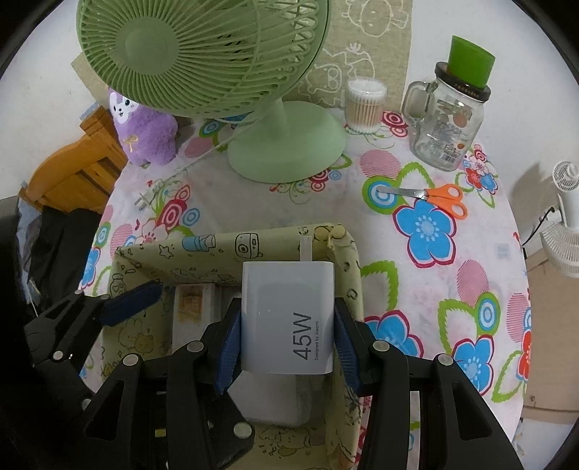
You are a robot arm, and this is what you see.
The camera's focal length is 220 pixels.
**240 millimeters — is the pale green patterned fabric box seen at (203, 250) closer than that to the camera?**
yep

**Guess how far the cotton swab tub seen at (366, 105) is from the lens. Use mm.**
245 millimeters

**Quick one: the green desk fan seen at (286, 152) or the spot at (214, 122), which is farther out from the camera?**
the spot at (214, 122)

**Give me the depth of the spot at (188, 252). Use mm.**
147 millimeters

